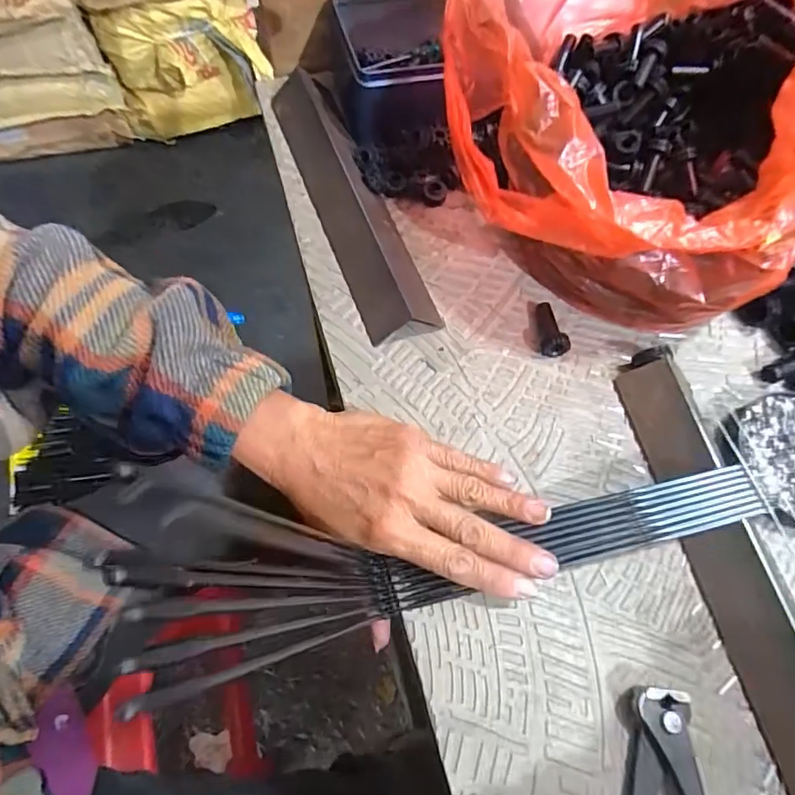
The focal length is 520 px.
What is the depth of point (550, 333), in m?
0.34
